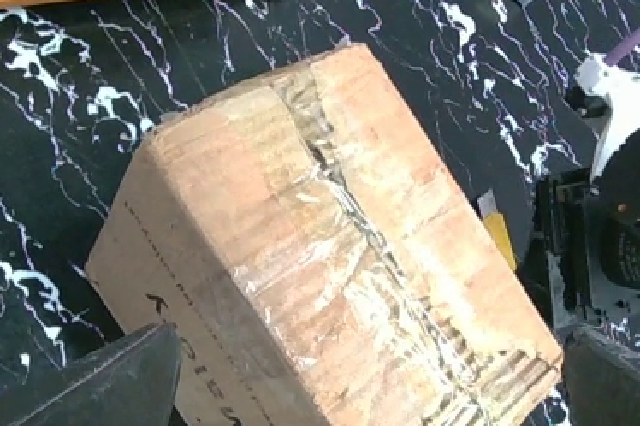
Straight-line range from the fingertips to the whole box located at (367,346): 9.2 cm.
